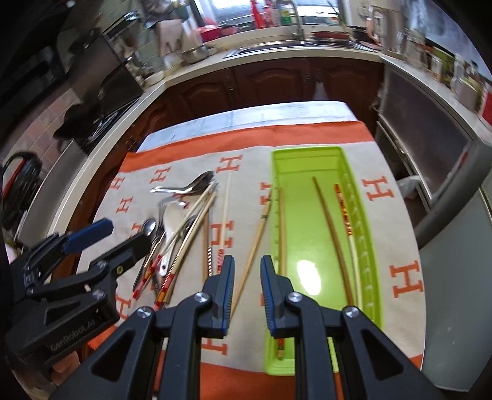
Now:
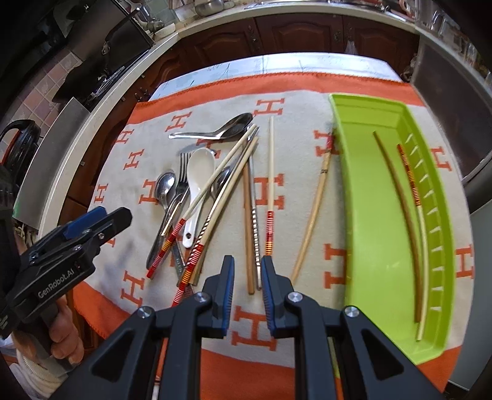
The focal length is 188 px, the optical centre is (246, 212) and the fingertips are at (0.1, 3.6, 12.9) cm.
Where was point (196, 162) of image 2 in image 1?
[171, 212]
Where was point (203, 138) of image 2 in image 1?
[177, 192]
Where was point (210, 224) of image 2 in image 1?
[179, 259]
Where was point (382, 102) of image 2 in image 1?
[320, 148]
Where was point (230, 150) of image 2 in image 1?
[195, 202]
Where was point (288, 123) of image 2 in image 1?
[241, 177]
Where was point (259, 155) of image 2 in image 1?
[217, 206]
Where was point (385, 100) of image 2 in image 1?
[323, 146]
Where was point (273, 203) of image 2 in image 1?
[223, 243]
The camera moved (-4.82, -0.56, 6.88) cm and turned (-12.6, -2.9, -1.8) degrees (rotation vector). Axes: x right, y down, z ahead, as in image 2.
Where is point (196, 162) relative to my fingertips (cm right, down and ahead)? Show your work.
Match in image 1: (171, 212)
Lens distortion: too large to triangulate
Depth: about 23.2 cm
Right of the camera: about -6.5 cm
Down from the camera: about -6.4 cm
Offset = (right, down, depth) - fingertips = (-6.5, -6.4, 23.2) - (0.1, 3.6, 12.9) = (-6.6, -10.0, 10.3) cm
Between the fingers? no
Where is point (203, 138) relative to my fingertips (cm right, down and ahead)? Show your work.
Match in image 1: (177, 192)
Lens distortion: too large to triangulate
Depth: about 25.8 cm
Right of the camera: about -6.4 cm
Down from the camera: about -10.9 cm
Offset = (right, down, depth) - fingertips = (-6.4, -10.9, 25.8) - (0.1, 3.6, 12.9) = (-6.5, -14.5, 12.9) cm
Between the fingers? no
